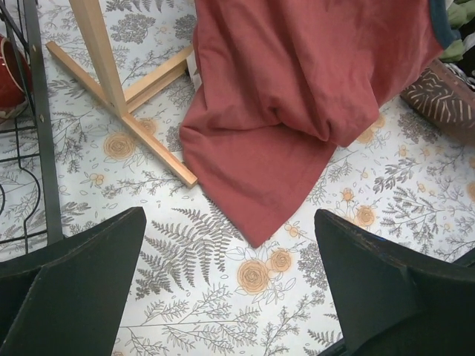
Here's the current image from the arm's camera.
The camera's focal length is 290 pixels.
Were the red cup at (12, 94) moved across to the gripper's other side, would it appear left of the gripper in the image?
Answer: no
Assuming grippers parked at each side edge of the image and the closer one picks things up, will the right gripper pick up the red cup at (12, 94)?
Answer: no
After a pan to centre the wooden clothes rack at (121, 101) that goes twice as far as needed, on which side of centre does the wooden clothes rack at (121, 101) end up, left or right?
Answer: right
